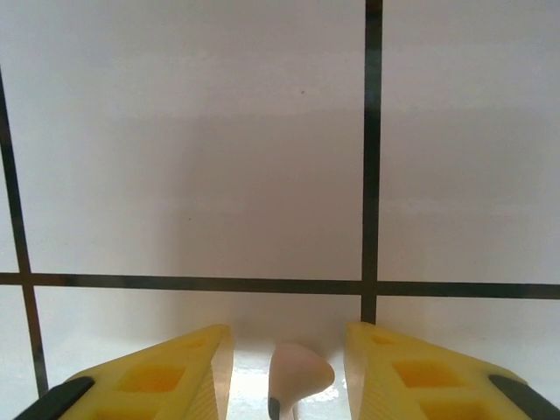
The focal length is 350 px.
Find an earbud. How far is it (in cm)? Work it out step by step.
Position in the image: (300, 374)
Edges: (273, 354), (304, 397)
Apparent size = sqrt((304 - 273)^2 + (397 - 354)^2) = 53 px
Real size: about 1.3 cm
Depth = focal length * real size / apparent size = 350 * 1.3 / 53 = 8.6 cm
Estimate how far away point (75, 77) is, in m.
0.090
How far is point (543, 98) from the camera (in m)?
0.078
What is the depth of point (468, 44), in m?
0.078
